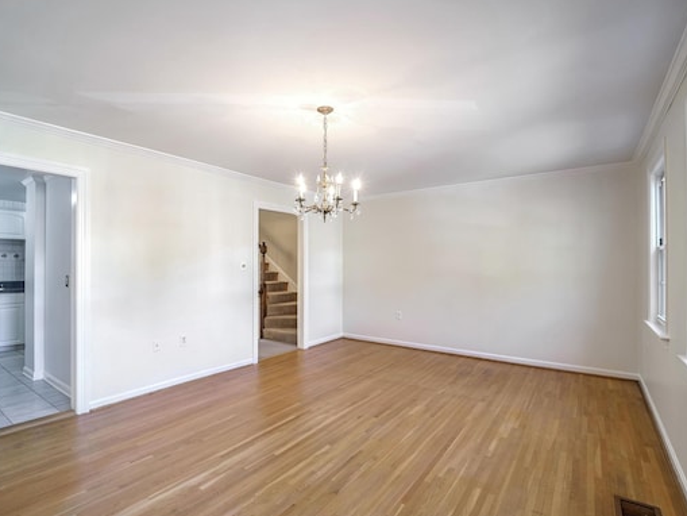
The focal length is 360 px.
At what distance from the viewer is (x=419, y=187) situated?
5.69m

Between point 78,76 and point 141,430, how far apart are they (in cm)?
268

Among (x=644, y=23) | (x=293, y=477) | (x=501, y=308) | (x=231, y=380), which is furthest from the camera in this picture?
(x=501, y=308)

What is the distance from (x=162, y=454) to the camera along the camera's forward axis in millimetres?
2545

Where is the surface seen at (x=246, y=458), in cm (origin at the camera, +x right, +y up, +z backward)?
(-69, -142, -251)

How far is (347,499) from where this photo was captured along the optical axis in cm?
210

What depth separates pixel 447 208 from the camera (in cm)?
559

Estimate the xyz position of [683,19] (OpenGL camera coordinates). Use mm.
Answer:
(1656, 1162, -1862)

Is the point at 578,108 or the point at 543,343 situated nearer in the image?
the point at 578,108

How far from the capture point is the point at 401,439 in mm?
2849

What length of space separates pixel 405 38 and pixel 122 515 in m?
3.00

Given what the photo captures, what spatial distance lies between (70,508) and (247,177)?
3.83 metres

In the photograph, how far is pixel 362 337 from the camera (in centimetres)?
642

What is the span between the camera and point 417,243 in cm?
586

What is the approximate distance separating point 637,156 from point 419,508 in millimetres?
4354

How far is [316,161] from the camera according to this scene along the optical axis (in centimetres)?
419

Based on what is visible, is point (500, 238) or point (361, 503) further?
point (500, 238)

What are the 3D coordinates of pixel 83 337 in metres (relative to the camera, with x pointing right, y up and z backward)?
(-2.42, -0.73, -3.21)

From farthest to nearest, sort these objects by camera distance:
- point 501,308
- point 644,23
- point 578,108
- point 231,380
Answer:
point 501,308 → point 231,380 → point 578,108 → point 644,23

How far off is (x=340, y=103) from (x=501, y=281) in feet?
12.0

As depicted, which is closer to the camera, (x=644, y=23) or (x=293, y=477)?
(x=644, y=23)

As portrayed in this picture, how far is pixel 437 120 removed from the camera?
3.05 metres

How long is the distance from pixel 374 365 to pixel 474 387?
131 cm
